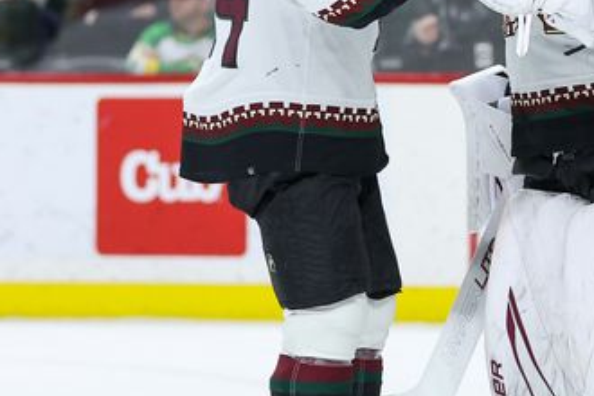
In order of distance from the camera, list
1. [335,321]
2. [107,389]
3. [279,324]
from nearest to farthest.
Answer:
1. [335,321]
2. [107,389]
3. [279,324]

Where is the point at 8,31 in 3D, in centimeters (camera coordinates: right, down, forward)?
(-98, -56, 1916)

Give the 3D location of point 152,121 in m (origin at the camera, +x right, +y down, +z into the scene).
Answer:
(-0.48, -0.25, 18.68)

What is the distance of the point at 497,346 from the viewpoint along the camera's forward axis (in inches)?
371

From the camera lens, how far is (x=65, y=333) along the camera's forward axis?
58.5 ft

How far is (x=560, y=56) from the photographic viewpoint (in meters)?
9.28

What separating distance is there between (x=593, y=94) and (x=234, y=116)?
0.60m

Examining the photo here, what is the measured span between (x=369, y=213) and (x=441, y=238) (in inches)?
345

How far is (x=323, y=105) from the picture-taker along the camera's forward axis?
935 cm

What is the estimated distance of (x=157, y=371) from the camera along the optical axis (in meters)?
15.7

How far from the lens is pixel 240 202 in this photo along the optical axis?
9570 mm

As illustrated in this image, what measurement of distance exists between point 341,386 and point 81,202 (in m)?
9.47

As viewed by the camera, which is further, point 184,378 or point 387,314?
point 184,378

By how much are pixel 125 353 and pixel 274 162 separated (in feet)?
24.3

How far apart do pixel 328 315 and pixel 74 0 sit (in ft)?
33.0

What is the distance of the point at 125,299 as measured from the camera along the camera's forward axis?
18.8 m

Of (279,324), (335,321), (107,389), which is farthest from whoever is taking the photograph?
(279,324)

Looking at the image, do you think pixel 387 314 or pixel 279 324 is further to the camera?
pixel 279 324

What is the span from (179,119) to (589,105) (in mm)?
9202

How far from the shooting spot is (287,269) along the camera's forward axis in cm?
930

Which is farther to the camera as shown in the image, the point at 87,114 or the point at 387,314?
the point at 87,114

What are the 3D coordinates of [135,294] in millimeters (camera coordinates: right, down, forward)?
(-535, 320, 18777)

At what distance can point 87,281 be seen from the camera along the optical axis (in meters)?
18.8
